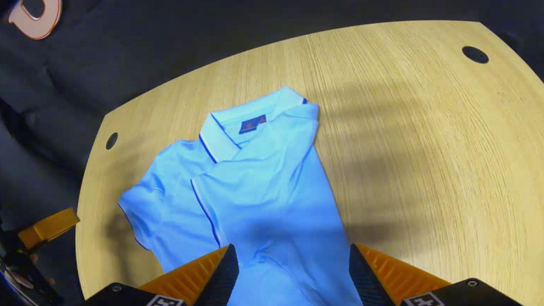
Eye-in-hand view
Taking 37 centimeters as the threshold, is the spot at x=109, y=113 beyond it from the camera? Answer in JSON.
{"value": true}
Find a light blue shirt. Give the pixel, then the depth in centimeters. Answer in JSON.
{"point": [267, 226], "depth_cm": 24.4}
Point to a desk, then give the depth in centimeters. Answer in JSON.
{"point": [457, 162], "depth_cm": 20.2}
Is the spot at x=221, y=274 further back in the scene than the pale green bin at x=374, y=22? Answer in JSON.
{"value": null}
